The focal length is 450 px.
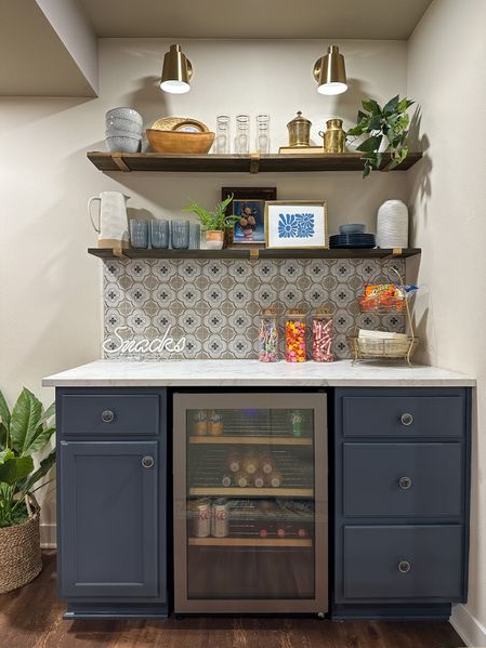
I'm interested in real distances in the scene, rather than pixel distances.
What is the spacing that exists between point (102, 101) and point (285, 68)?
1.02 metres

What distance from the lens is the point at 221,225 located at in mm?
2315

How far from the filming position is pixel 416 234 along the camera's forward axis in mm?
2357

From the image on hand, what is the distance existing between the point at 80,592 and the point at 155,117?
7.66 feet

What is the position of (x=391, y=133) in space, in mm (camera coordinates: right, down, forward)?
(726, -933, 2213)

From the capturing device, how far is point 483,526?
1.71m

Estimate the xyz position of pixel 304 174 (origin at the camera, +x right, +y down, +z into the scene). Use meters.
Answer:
(0.34, -0.83, 2.50)

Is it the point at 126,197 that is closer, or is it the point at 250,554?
the point at 250,554

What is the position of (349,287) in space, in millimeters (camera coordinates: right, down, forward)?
(586, -204, 2497)

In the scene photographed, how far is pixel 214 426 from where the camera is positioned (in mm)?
1846

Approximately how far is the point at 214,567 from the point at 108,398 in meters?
0.82

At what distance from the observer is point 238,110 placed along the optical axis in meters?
2.50

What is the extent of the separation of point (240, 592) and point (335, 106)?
2.45 meters

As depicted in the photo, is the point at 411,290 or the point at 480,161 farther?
the point at 411,290

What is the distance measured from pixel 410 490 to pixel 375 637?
59cm

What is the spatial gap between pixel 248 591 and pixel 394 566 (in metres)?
0.60

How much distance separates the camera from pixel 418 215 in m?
2.33

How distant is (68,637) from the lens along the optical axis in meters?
1.77

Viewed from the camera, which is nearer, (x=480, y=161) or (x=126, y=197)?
(x=480, y=161)

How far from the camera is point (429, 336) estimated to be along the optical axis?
2.24 meters

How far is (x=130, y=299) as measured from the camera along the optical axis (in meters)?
2.50
